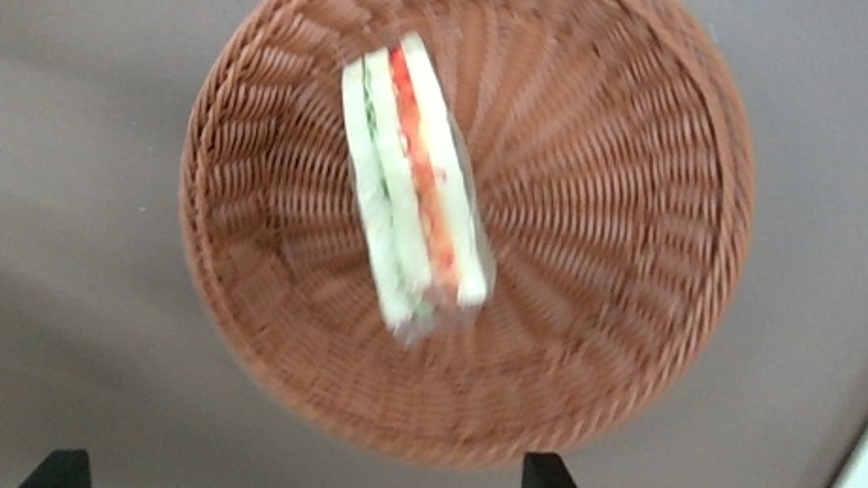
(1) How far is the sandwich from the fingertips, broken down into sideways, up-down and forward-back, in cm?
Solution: right 3.6 centimeters, then up 4.0 centimeters, then forward 17.8 centimeters
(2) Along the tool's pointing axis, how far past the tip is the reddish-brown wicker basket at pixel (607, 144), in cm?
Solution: ~24.6 centimeters
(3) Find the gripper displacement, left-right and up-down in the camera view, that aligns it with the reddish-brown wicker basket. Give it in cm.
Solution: right 14.5 centimeters, then up 5.8 centimeters
